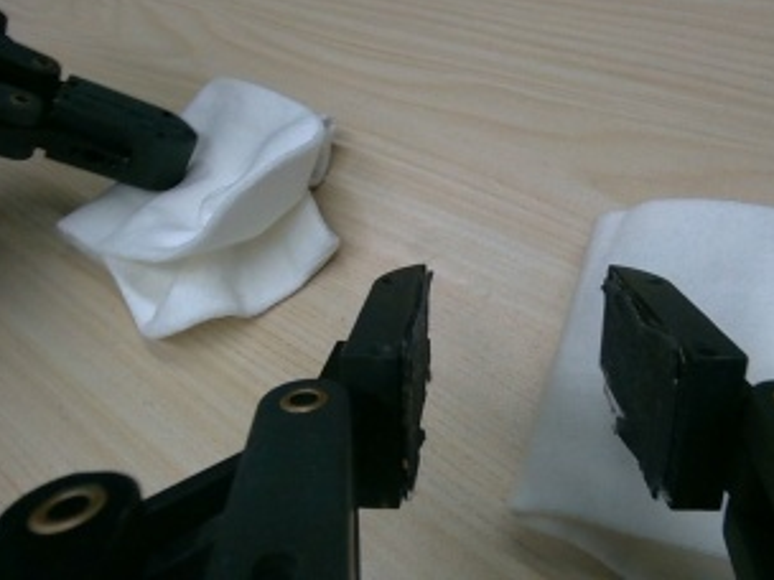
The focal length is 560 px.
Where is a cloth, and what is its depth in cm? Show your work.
Location: (212, 245)
Endpoints: (128, 303), (324, 121)
Size in pixels = √((324 - 128)² + (303 - 121)²) = 267 px
True size ≈ 8.2 cm
Distance from the camera = focal length × true size / size in pixels = 560 × 8.2 / 267 = 17.2 cm
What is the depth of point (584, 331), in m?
0.15
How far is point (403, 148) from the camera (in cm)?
19.7
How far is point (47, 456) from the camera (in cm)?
15.2
